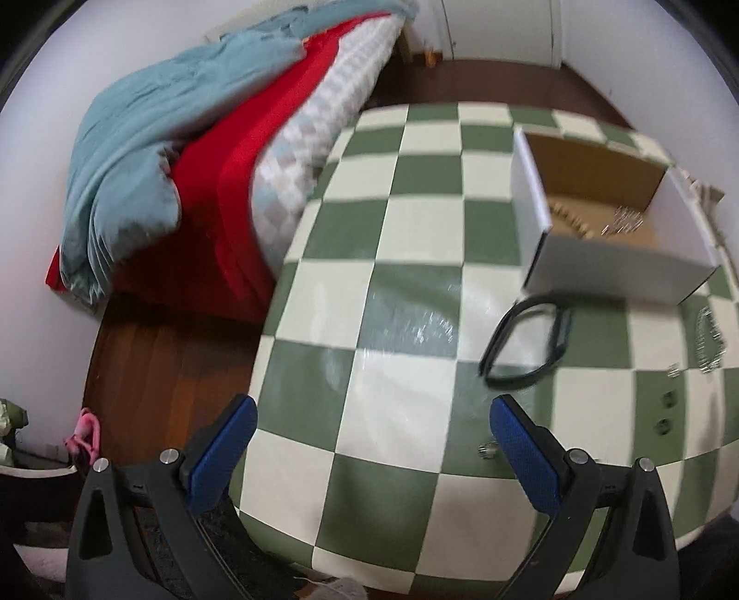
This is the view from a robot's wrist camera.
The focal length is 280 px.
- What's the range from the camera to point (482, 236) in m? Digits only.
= 0.226
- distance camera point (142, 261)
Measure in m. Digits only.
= 0.457
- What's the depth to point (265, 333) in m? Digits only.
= 0.241
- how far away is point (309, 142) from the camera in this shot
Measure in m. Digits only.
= 0.371
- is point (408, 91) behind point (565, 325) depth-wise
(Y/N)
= Y
